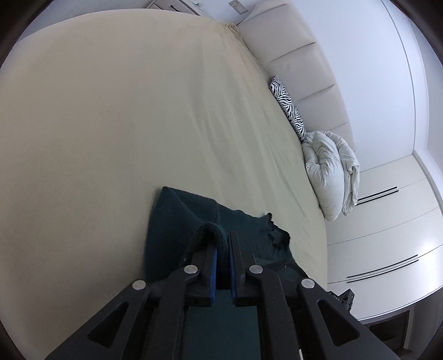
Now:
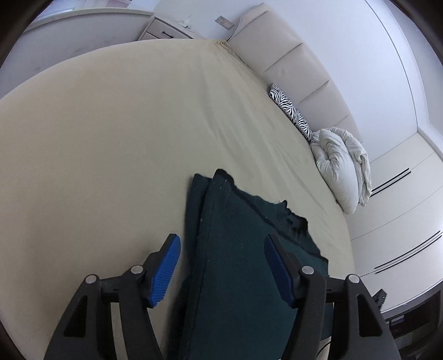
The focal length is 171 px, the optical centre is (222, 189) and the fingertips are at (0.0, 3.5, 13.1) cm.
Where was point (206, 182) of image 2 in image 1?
[175, 198]
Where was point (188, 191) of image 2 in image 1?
[152, 209]
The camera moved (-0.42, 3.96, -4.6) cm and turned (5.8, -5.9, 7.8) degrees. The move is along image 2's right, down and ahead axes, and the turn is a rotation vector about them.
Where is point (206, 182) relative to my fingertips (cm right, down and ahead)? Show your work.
Same point in image 1: (175, 198)
Lens distortion: small
With the camera's turn undone = (175, 198) rotated by (-5.8, 5.9, -7.8) degrees = (196, 220)
Parallax in y = 220 - 182 = 38 px
Pixels from centre = 220 - 189 = 31 px
Depth = (focal length × move down - pixels from centre × move ahead) / parallax = (171 × 3.96 - 31 × (-4.6)) / 38 = (677.16 - (-142.6)) / 38 = 819.76 / 38 = 21.6 cm
Right of the camera = (x - centre x) × depth / focal length = (206 - 222) × 21.6 / 171 = -2.0 cm
Down from the camera = (y - centre y) × depth / focal length = (182 - 189) × 21.6 / 171 = -0.9 cm
Offset = (right, down, depth) - fingertips = (-2.0, -0.9, 21.6) - (0.0, 3.5, 13.1) = (-2.0, -4.4, 8.5) cm
Between the fingers? no
